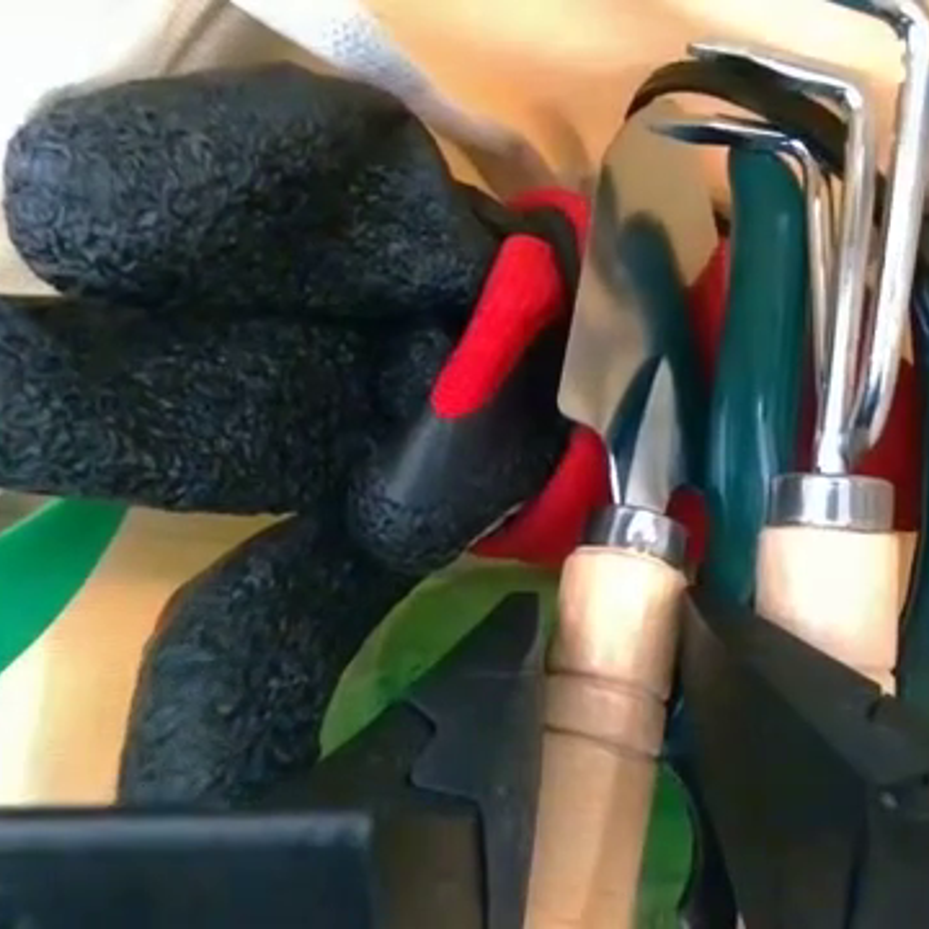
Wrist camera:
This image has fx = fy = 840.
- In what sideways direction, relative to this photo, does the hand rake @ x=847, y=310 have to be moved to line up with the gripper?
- left
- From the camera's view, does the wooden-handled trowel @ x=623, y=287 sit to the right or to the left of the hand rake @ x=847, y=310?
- left
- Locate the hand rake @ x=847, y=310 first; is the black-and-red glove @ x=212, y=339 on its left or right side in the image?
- left
